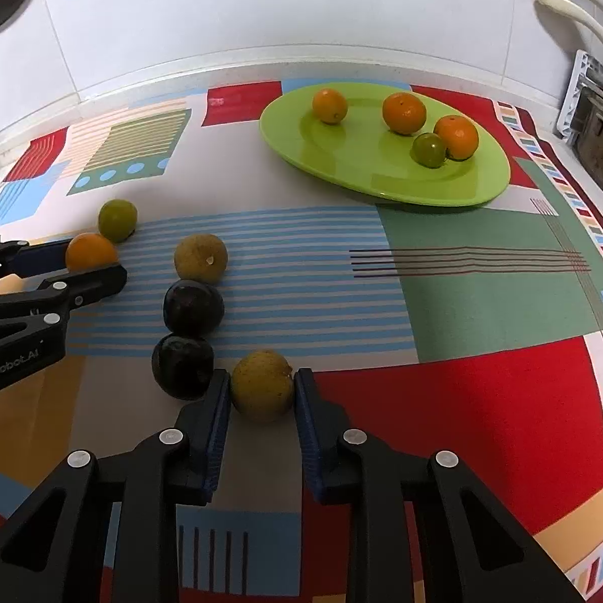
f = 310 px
<question>If this photo were printed as a transparency, would the tan fruit near (x=200, y=258) appear on the left or right when viewed face-up?
(a) left
(b) right</question>
<answer>a</answer>
<question>Scanning this image right to left, as in Arabic, would you reach the tan fruit near (x=200, y=258) after or before the centre?
(a) before
(b) after</question>
<answer>b</answer>
